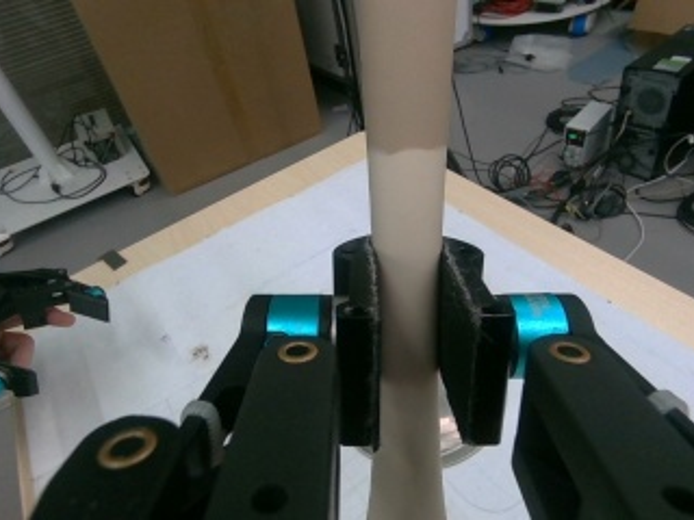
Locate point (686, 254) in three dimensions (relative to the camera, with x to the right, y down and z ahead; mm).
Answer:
(966, -16, 1314)

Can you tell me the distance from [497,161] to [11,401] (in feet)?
5.574

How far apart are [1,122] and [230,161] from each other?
1161mm

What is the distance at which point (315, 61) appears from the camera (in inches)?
96.90

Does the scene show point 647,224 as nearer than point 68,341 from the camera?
No

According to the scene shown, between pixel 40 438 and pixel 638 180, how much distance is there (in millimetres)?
1746

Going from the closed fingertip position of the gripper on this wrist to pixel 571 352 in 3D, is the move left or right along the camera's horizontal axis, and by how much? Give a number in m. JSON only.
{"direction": "right", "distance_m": 0.022}

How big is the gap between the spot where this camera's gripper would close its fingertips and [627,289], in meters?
0.440

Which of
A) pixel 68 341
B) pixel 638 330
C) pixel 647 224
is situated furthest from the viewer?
pixel 647 224

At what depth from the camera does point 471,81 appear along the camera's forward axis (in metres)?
2.373

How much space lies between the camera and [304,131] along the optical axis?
2143 mm

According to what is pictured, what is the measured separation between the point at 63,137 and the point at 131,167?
0.535 m

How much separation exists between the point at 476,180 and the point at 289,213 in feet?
4.170

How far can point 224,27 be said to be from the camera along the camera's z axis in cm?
173.4

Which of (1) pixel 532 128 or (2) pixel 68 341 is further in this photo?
(1) pixel 532 128

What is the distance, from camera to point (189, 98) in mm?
1834

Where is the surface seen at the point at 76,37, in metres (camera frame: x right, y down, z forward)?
(-1.214, -1.002, 2.127)

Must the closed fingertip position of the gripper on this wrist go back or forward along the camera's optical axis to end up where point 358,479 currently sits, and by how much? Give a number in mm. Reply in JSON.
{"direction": "forward", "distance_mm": 246}

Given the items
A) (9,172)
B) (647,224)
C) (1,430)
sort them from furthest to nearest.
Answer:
(9,172) → (647,224) → (1,430)

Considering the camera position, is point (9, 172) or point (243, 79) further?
point (9, 172)

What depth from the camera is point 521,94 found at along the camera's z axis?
218.2cm

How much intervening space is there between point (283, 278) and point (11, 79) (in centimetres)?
223.2

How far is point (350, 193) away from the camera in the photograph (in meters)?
0.640

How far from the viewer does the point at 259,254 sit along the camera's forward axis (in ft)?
1.899

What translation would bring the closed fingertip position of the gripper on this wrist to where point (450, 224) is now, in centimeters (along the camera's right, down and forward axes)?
(11.2, -4.9, 44.6)

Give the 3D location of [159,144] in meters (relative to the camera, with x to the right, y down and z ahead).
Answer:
(-0.745, -0.462, 1.884)

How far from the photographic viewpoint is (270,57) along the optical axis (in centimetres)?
187.8
